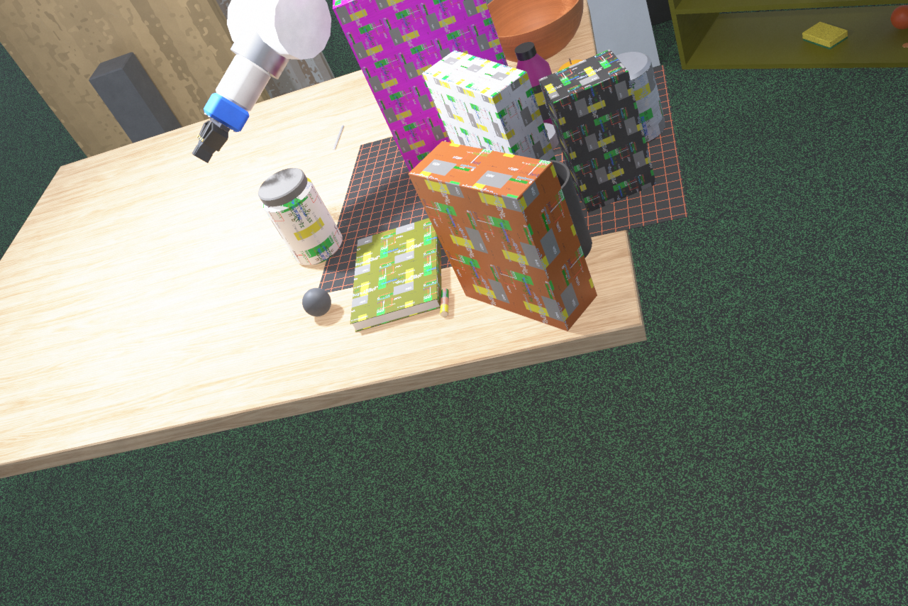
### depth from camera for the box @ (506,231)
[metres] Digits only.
0.95

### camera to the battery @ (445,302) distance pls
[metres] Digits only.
1.12

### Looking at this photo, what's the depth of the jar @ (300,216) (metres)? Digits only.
1.24

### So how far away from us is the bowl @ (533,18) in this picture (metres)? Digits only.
1.57

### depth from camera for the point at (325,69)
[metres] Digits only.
3.54

